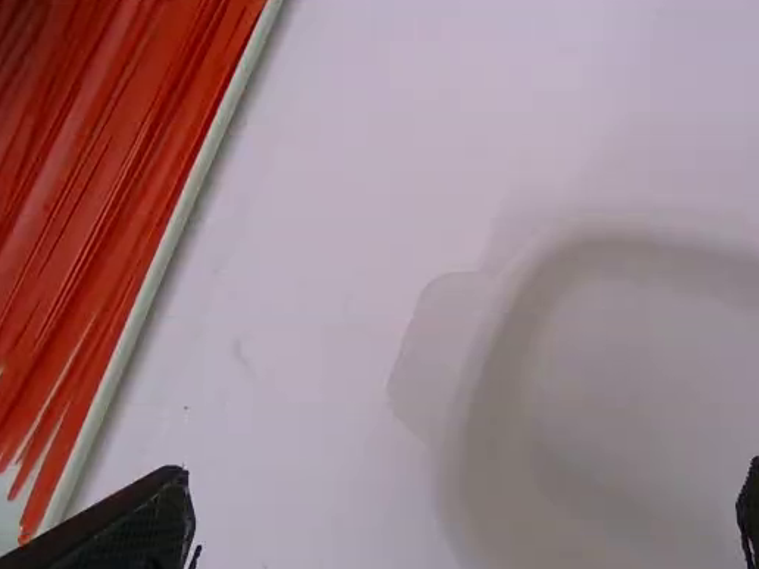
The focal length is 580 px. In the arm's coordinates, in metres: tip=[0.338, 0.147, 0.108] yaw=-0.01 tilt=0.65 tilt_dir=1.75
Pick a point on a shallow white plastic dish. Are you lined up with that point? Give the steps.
Shallow white plastic dish: at (636, 363)
Where the gripper would land if it went straight down: (522, 432)
Offset right in the picture ≈ 0.046 m
Offset up in the picture ≈ 0.027 m
Picture right, in the arm's axes = (cos(yaw), sin(yaw)) = (cos(-0.01), sin(-0.01)) = (1.000, -0.010)
Picture up, in the arm's axes = (-sin(yaw), cos(yaw)) = (0.010, 1.000)
Move = offset right × picture right + offset up × picture up = 0.046 × (1.000, -0.010) + 0.027 × (0.010, 1.000) = (0.046, 0.027) m
Goal = tip + move = (0.338, 0.147) + (0.046, 0.027) = (0.384, 0.174) m
Distance to move = √(0.046² + 0.027²) = 0.053 m
Lined up (within 0.02 m)? 0.053 ≥ 0.02, so no
